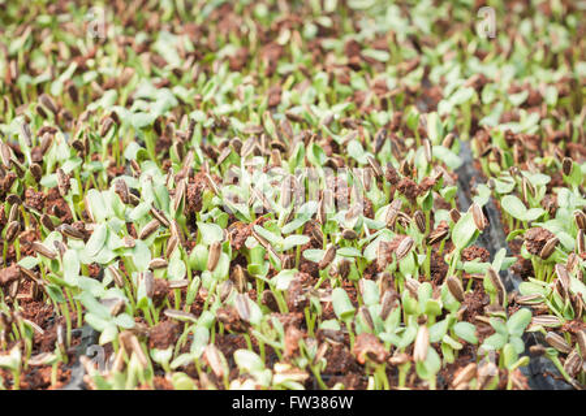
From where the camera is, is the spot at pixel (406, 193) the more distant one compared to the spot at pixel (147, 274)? Yes.
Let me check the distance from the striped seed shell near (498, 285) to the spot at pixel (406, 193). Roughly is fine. 0.07 m.
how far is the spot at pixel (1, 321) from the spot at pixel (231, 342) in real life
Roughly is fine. 0.09 m.
